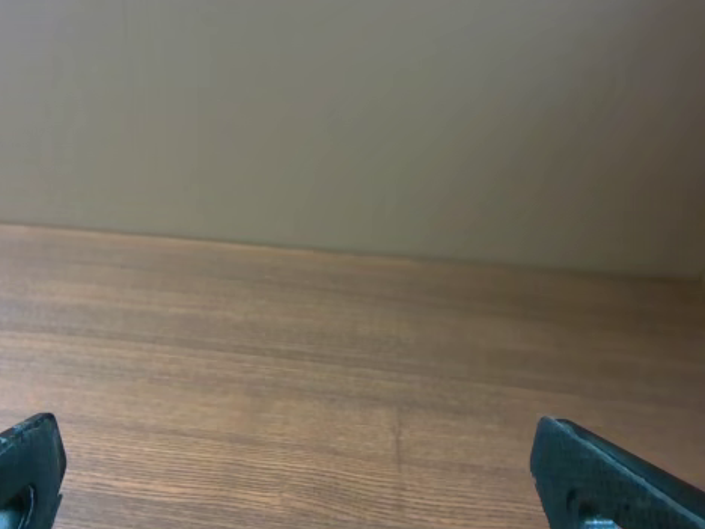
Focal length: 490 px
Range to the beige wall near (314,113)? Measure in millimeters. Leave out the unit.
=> 549
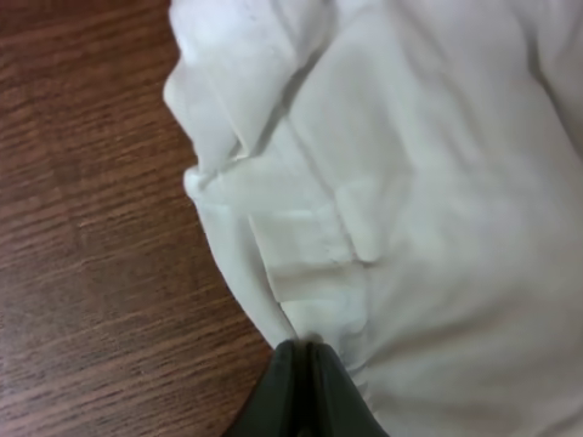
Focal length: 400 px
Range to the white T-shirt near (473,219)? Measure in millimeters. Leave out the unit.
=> 98
